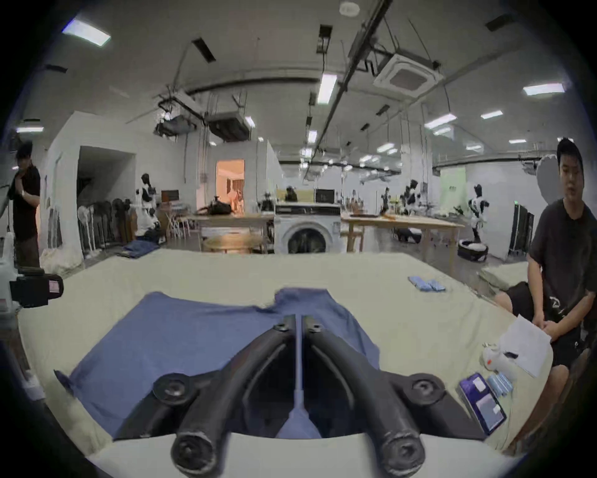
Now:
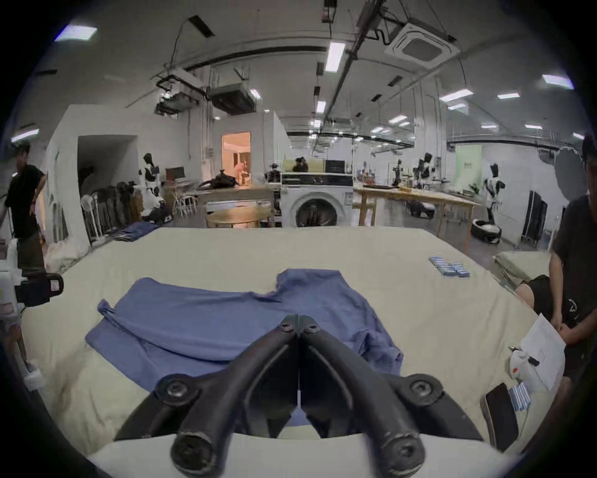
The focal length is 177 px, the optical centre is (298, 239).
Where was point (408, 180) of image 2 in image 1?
[395, 207]
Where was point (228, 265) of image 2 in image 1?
[230, 285]
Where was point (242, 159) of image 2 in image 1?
[234, 186]
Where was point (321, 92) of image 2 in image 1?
[312, 123]
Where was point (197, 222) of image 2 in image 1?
[192, 245]
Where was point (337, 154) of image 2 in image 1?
[327, 182]
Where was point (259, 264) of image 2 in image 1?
[258, 284]
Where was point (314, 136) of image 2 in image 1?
[305, 165]
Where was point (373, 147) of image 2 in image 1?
[362, 175]
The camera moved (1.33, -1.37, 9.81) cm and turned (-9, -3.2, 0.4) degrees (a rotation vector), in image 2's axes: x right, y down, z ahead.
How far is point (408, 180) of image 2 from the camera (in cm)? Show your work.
Same point in image 1: (395, 207)
Lens distortion: too large to triangulate
Depth ~ 555.2 cm
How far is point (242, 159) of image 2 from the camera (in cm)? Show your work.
Same point in image 1: (234, 186)
Lens distortion: too large to triangulate
Depth ~ 597.7 cm
